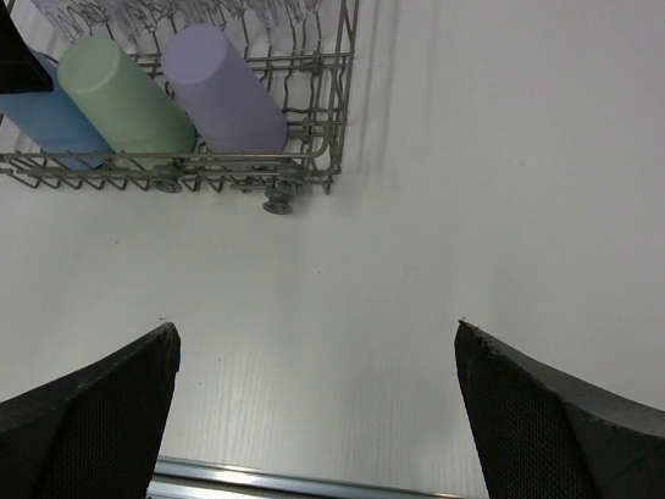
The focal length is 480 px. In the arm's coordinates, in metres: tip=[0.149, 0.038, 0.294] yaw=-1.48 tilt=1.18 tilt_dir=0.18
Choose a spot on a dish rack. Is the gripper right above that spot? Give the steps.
Dish rack: at (306, 77)
Going straight down, the gripper lands at: (382, 384)
Offset right in the picture ≈ -0.069 m
Offset up in the picture ≈ 0.332 m
Picture right, in the arm's axes = (cos(yaw), sin(yaw)) = (cos(-1.48), sin(-1.48)) = (0.091, -0.996)
Picture up, in the arm's axes = (-sin(yaw), cos(yaw)) = (0.996, 0.091)
Move = offset right × picture right + offset up × picture up = -0.069 × (0.091, -0.996) + 0.332 × (0.996, 0.091) = (0.324, 0.099) m
Target = tip + move = (0.149, 0.038) + (0.324, 0.099) = (0.473, 0.137) m
Distance to move = √(0.324² + 0.099²) = 0.339 m
Lined up (within 0.02 m)? 0.339 ≥ 0.02, so no
